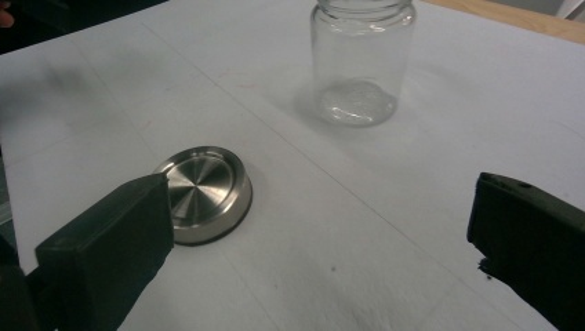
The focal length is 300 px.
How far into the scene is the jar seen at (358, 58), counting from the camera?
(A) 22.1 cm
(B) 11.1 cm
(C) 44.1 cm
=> A
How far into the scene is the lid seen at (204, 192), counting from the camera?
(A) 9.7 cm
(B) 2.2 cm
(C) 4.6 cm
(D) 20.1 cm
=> D
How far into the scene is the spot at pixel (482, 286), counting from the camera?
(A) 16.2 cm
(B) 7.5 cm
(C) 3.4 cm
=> A
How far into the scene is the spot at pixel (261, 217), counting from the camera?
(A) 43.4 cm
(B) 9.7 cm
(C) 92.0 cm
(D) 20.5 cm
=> D
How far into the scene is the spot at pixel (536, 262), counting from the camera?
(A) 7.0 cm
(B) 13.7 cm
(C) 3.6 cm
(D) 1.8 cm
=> A
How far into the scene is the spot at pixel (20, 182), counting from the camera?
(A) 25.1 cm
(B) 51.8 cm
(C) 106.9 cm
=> A
